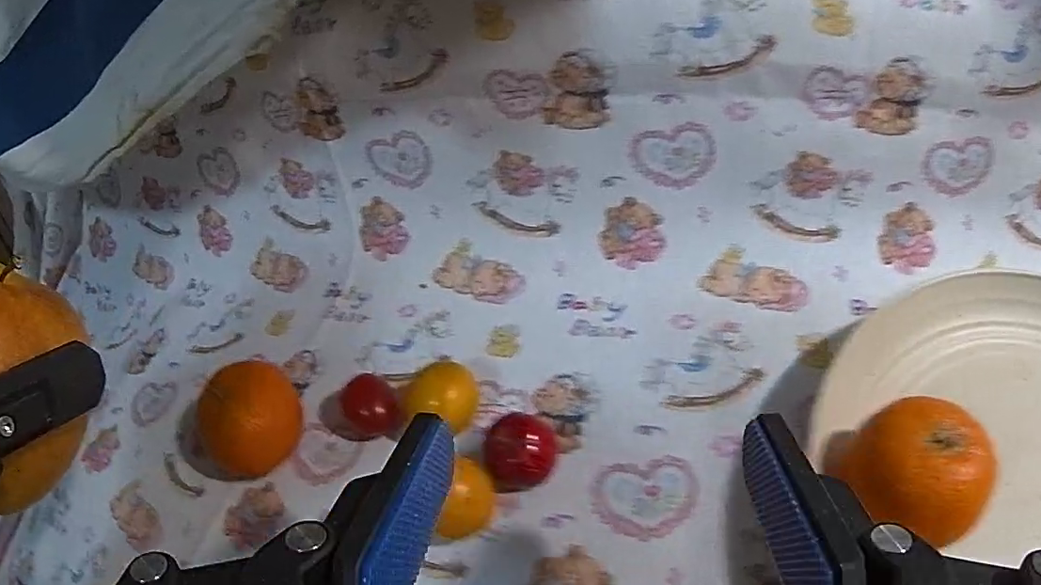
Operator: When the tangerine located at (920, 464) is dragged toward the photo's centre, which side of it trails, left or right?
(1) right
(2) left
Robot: 1
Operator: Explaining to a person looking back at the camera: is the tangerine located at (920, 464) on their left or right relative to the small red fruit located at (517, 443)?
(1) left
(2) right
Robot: 1
